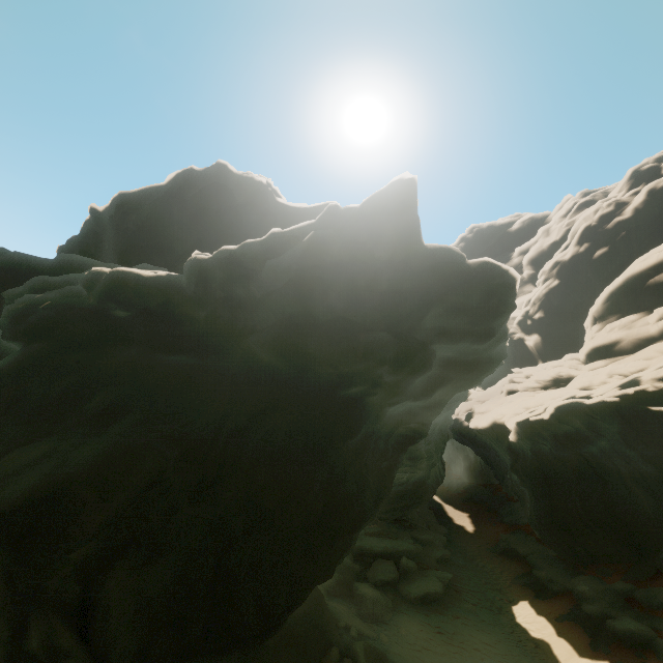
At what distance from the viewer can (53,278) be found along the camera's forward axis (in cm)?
1936

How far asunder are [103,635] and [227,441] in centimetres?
543

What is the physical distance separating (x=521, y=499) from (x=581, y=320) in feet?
99.6

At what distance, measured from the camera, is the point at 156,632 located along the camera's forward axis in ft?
28.6

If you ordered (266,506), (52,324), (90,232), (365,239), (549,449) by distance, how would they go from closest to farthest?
(266,506), (365,239), (52,324), (549,449), (90,232)

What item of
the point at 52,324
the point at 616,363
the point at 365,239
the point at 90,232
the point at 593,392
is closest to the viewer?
the point at 365,239

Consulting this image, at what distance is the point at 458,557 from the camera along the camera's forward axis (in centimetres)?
2409

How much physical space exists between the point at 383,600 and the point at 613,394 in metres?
13.7

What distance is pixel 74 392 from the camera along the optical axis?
38.6 ft

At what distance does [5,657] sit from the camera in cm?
715

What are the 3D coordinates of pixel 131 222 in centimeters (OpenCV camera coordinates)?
(-2504, -1365, 4141)

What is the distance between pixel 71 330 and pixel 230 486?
31.5 feet

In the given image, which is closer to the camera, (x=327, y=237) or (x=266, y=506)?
(x=266, y=506)

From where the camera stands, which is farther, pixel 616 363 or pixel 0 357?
pixel 616 363

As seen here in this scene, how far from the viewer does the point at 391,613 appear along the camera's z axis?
48.1 ft

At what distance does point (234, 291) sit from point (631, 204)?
52.9 m

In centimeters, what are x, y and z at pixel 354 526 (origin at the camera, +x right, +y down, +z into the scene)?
(85, 715, 1213)

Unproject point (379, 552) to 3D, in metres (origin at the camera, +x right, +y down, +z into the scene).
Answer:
(2.84, 13.06, 19.58)

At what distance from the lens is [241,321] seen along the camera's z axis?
1529 centimetres

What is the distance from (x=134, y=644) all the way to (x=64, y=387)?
806cm

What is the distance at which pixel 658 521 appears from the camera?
16844mm

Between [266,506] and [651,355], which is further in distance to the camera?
[651,355]

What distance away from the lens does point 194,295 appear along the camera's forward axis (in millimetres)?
15609
